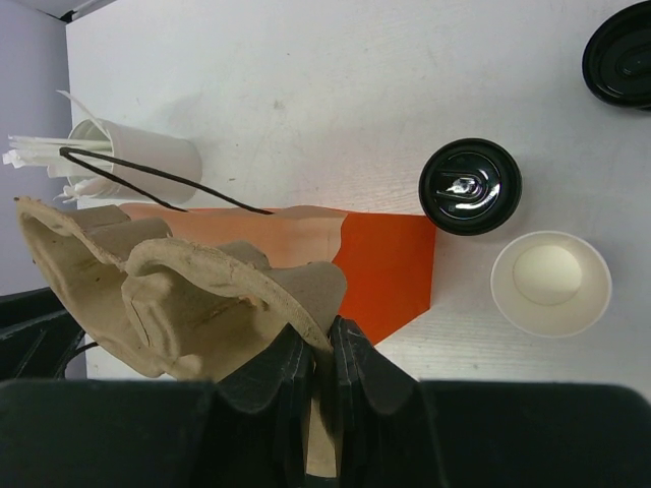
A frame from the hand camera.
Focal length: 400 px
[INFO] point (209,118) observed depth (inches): 24.3
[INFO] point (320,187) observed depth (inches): 21.0
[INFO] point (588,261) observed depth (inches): 13.3
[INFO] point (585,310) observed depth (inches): 13.4
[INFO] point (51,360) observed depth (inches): 11.8
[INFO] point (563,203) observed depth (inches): 15.9
